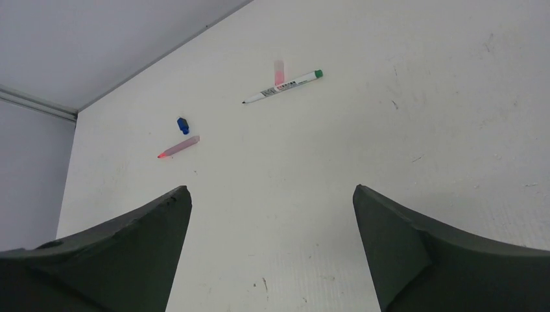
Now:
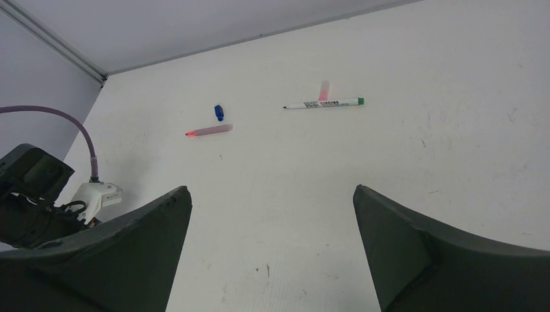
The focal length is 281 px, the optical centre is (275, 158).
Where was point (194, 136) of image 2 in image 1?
[166, 157]
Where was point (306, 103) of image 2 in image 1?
[263, 92]
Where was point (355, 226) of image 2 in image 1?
[341, 218]
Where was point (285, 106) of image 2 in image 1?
[243, 101]
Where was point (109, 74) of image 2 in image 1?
[79, 111]
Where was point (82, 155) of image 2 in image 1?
[74, 202]
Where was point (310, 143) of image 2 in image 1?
[278, 136]
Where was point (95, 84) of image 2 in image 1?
[69, 125]
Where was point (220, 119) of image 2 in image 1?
[185, 132]
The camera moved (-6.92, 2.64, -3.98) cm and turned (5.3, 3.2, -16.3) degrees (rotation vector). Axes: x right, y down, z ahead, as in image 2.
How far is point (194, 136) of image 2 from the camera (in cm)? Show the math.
Match in image 1: (166, 157)
Lens distortion: small
With the camera's turn undone = (166, 157) rotated by (-5.3, -3.2, 16.3) degrees = (149, 149)
Disparity in x = 149 − 194 = -45 px
Pixels from centre = 149 − 275 = -126 px
Depth = (focal length × move right − pixels from centre × move ahead) ÷ disparity = (281 × (-6.92) − (-126) × (-3.98)) ÷ (-45) = (-1944.52 − 501.48) ÷ (-45) = -2446 ÷ (-45) = 54.4 cm
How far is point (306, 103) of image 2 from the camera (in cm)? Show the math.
Match in image 1: (263, 92)
Lens distortion: small
With the camera's turn undone = (263, 92) rotated by (-5.3, -3.2, 16.3) degrees = (263, 116)
Disparity in x = 263 − 306 = -43 px
Pixels from centre = 263 − 275 = -12 px
Depth = (focal length × move right − pixels from centre × move ahead) ÷ disparity = (281 × (-6.92) − (-12) × (-3.98)) ÷ (-43) = (-1944.52 − 47.76) ÷ (-43) = -1992.28 ÷ (-43) = 46.3 cm
